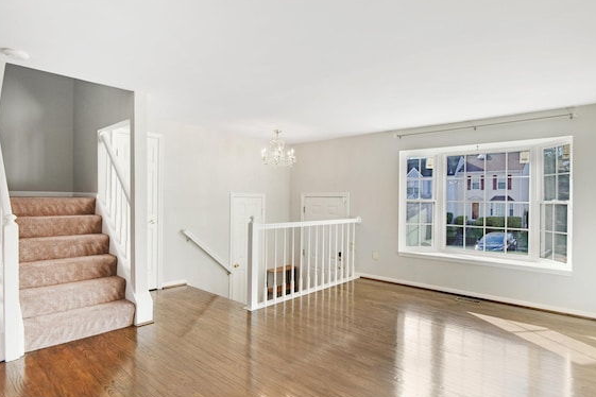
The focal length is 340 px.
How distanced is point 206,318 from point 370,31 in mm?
3018

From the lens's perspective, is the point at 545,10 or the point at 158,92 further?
the point at 158,92

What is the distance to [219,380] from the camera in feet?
7.68

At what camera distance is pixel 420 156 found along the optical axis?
4.89 m

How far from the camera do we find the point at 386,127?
15.7ft

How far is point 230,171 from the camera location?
216 inches

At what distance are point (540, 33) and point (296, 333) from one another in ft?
9.60

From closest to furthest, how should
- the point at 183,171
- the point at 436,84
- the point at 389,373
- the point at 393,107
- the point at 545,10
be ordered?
the point at 545,10 → the point at 389,373 → the point at 436,84 → the point at 393,107 → the point at 183,171

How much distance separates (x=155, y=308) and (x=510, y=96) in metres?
4.31

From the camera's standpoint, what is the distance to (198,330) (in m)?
3.21

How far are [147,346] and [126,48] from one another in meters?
2.32

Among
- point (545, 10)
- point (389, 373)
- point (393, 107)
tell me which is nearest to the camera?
point (545, 10)

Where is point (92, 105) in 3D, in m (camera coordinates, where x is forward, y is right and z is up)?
(4.39, -2.58, 1.18)

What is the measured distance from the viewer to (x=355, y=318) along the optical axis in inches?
138

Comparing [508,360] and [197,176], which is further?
[197,176]

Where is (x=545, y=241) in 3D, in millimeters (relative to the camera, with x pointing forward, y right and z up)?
(3849, 2896, -502)

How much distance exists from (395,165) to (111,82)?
3687mm

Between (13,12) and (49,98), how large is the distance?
3447 millimetres

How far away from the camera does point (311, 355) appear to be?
2.70 meters

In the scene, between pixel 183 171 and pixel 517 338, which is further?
pixel 183 171

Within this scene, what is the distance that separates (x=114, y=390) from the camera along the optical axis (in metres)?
2.23

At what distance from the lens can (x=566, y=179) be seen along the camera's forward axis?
363 cm

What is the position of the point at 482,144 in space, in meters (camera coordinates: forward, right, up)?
(4.18, 2.34, 0.68)
